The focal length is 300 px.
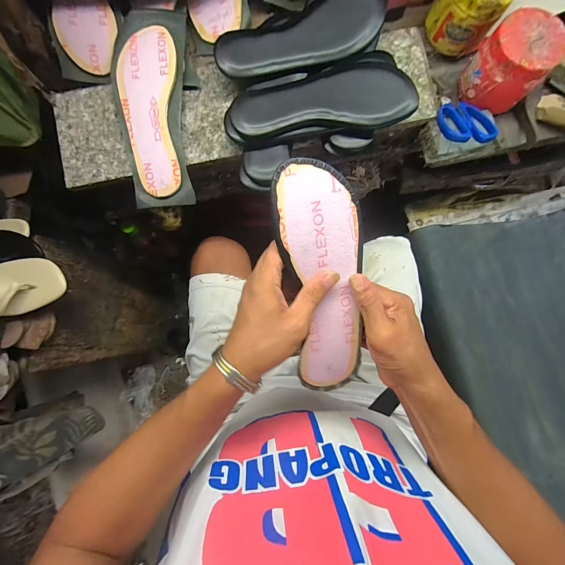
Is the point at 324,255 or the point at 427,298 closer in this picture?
the point at 324,255

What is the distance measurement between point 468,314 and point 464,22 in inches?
18.72

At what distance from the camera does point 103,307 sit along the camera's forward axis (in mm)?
707

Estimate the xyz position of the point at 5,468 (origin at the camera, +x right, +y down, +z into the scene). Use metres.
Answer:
(-0.402, 0.269, 0.431)

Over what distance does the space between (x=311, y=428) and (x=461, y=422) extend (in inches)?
6.12

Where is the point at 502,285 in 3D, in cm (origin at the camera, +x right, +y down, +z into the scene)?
(43.8, 0.5, 60.8)

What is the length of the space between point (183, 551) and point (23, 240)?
0.526m

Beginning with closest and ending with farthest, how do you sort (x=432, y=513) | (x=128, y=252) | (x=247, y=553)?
(x=247, y=553)
(x=432, y=513)
(x=128, y=252)

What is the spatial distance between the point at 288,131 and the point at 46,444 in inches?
24.80

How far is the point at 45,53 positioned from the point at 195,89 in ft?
0.771

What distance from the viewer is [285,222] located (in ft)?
0.953

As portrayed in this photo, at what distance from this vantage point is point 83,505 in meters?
0.276

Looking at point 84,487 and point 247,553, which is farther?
point 84,487

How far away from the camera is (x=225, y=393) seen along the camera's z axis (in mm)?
282

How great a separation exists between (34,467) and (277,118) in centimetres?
64.6

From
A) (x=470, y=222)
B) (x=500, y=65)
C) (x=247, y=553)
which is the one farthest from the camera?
(x=470, y=222)

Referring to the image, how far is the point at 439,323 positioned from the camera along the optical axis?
1.989 ft

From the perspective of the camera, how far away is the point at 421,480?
32.2 cm

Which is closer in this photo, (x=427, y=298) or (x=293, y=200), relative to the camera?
(x=293, y=200)

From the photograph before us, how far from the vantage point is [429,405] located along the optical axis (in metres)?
0.305

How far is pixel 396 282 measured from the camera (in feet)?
1.683

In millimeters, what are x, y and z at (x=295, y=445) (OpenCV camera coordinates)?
(14, 177, 331)

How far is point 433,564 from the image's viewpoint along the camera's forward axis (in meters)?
0.228
